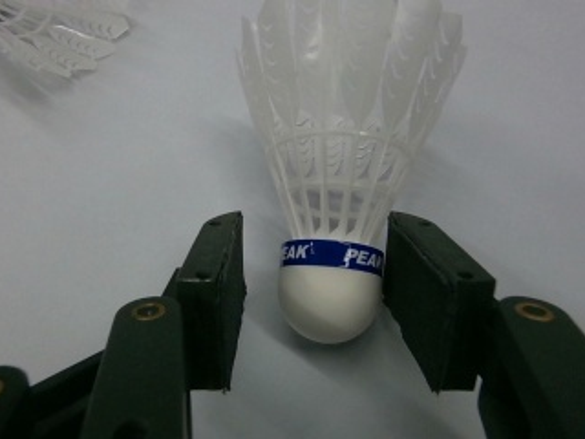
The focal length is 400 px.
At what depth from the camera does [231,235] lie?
82 mm

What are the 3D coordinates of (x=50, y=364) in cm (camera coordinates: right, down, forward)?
(-6.2, 3.7, 10.0)

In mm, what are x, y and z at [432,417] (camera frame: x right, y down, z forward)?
(33, 47, 95)

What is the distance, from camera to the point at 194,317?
0.067m

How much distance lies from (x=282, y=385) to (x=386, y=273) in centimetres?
3.9

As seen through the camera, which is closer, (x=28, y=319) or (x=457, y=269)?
(x=457, y=269)

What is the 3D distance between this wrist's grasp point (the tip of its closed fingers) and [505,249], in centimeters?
5.7

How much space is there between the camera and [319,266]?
77mm

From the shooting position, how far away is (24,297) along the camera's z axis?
0.109 metres

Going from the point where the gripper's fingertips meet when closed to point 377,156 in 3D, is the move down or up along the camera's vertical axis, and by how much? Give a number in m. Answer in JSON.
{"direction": "up", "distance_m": 0.019}

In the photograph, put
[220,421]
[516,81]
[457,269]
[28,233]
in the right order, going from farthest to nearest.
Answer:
[516,81], [28,233], [220,421], [457,269]

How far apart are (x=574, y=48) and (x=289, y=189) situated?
15.0 cm

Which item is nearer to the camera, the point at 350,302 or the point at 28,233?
the point at 350,302

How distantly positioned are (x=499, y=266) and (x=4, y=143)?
0.166 m

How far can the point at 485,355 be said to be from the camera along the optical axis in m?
0.067

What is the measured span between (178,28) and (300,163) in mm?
120

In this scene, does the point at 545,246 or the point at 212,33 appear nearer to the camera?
the point at 545,246

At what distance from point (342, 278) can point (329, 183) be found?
0.019 m

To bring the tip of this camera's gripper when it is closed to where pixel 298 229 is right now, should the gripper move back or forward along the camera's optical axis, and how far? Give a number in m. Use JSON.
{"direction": "back", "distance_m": 0.030}

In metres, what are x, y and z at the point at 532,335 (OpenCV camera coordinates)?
(0.035, 0.017, 0.059)

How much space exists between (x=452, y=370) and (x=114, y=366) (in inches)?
2.13

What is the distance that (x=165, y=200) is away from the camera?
0.125 metres

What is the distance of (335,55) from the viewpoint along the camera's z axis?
78mm

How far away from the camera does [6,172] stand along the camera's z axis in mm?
129

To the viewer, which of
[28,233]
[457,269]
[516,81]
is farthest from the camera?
[516,81]

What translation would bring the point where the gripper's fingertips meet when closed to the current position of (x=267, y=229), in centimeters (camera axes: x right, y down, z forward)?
(-1.3, -0.3, 0.7)

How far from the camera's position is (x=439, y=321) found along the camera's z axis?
0.069 meters
